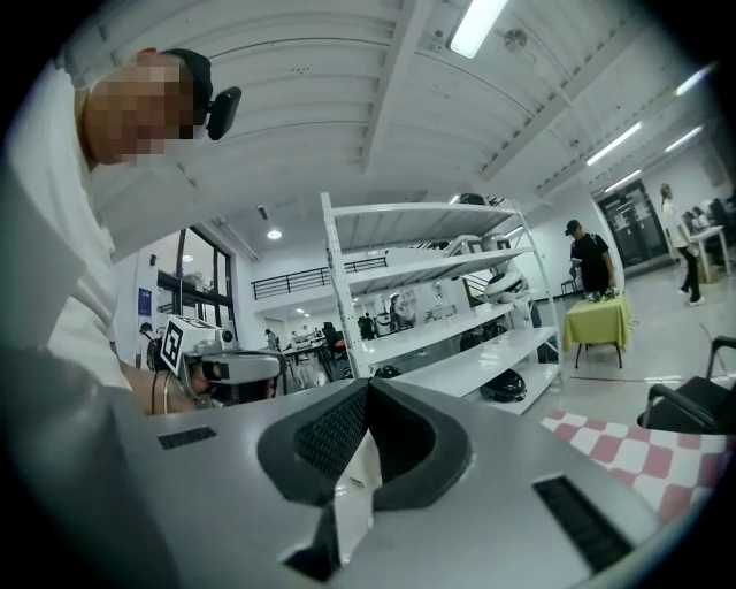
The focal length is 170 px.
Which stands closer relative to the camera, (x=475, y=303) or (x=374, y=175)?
(x=374, y=175)

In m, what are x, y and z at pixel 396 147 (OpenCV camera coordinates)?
(0.300, -1.643, 1.609)

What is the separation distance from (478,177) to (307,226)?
548.1 centimetres

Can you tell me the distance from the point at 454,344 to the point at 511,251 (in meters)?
3.16

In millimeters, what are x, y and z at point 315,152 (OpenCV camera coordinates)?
(-547, -1442, 1446)

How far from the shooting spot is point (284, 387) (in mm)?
2104

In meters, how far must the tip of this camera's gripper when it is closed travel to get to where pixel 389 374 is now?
1.64

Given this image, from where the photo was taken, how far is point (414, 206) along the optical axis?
109.7 cm

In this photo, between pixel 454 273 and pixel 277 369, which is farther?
pixel 454 273

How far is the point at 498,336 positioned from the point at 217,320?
6551mm

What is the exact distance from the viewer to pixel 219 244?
467.7 centimetres

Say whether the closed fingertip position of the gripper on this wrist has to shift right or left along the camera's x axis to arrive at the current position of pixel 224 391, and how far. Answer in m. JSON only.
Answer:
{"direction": "left", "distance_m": 0.193}

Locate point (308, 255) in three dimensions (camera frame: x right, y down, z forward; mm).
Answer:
(-2606, -1637, 7177)

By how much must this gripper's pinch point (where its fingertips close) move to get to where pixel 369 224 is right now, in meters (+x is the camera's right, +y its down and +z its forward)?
(0.009, -0.559, 1.118)

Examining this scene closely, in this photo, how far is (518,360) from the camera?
3.390 ft

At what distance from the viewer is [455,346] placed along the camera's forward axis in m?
3.80

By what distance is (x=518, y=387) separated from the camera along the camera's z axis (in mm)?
1104

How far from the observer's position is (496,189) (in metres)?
2.31

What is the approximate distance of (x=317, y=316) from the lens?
7.38 metres

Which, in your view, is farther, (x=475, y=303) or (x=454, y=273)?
(x=475, y=303)

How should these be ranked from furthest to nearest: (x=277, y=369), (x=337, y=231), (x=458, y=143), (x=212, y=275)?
(x=212, y=275) → (x=458, y=143) → (x=337, y=231) → (x=277, y=369)

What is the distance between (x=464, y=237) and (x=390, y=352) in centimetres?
114.5

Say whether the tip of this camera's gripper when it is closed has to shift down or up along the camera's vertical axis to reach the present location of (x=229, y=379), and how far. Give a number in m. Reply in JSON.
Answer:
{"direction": "down", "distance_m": 0.049}

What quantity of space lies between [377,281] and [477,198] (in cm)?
132.8

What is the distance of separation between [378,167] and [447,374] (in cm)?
218.2

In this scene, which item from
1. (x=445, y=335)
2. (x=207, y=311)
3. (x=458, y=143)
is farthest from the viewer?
(x=207, y=311)

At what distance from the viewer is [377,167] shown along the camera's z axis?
172.7 cm
